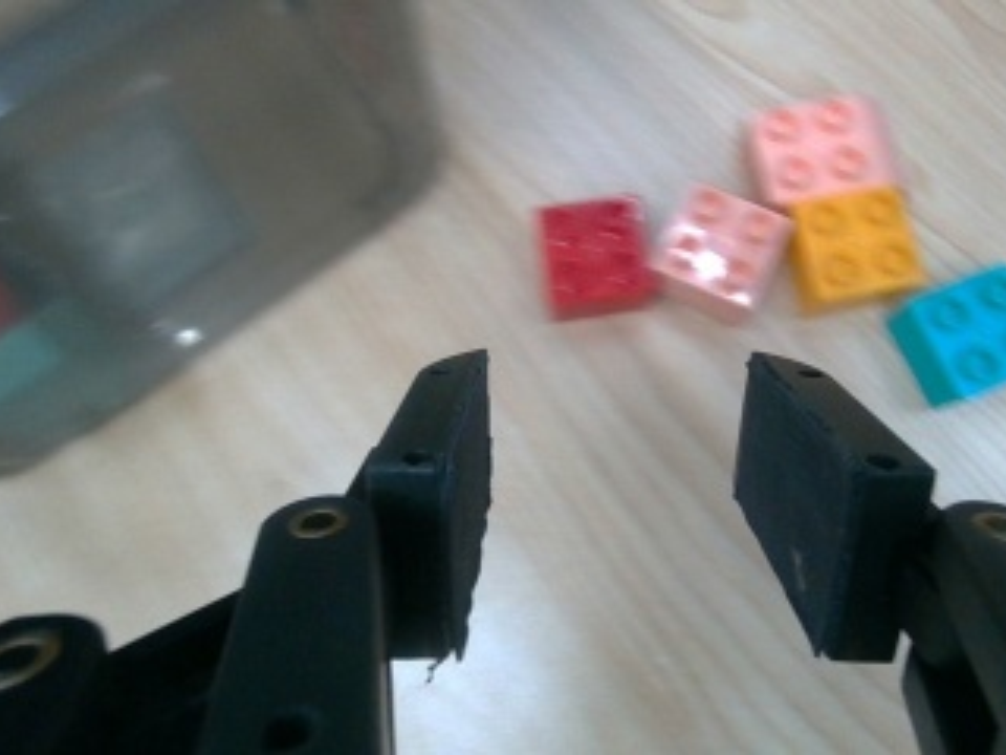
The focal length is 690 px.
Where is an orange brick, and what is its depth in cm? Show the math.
Pixel: (853, 250)
Edge pixels: (794, 259), (911, 234)
Apparent span = √((911 - 794)² + (259 - 234)²) = 120 px
Actual span ≈ 3.4 cm
Distance = focal length × actual span / apparent span = 690 × 3.4 / 120 = 19.6 cm
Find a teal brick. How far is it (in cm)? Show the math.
Pixel: (969, 331)
Edge pixels: (949, 287), (998, 386)
Apparent span = √((998 - 949)² + (386 - 287)²) = 110 px
Actual span ≈ 3.1 cm
Distance = focal length × actual span / apparent span = 690 × 3.1 / 110 = 19.4 cm
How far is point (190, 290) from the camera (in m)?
0.23
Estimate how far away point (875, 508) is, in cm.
7.2
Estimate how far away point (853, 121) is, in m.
0.21
